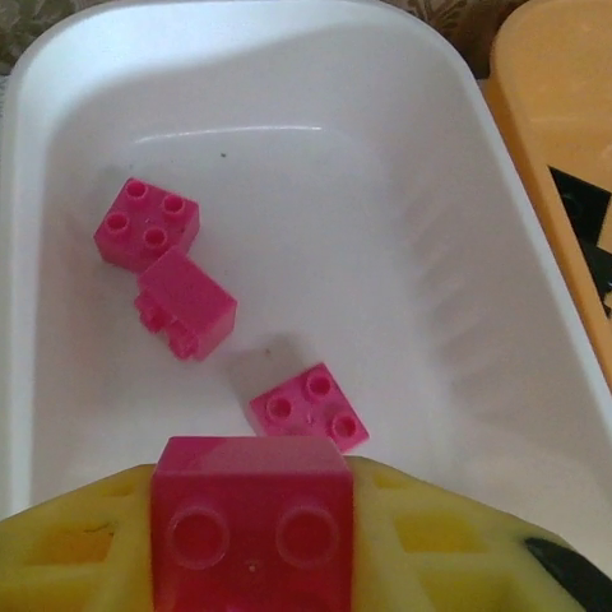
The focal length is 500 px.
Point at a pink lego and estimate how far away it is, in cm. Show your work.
Pixel: (147, 222)
Edges: (108, 214), (189, 247)
Size in the image = sqrt((189 - 108)^2 + (247 - 214)^2) = 87 px
Real size: about 3.4 cm
Distance = focal length * real size / size in the image = 500 * 3.4 / 87 = 19.5 cm
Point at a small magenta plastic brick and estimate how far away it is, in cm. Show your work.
Pixel: (181, 305)
Edges: (146, 271), (219, 341)
Size in the image = sqrt((219 - 146)^2 + (341 - 271)^2) = 101 px
Real size: about 3.7 cm
Distance = focal length * real size / size in the image = 500 * 3.7 / 101 = 18.3 cm
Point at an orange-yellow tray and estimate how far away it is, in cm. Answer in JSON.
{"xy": [566, 88], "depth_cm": 23.6}
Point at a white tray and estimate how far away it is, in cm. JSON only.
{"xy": [371, 235], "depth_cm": 22.0}
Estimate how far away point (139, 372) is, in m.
0.191
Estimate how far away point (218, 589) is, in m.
0.072
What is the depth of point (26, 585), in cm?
5.9
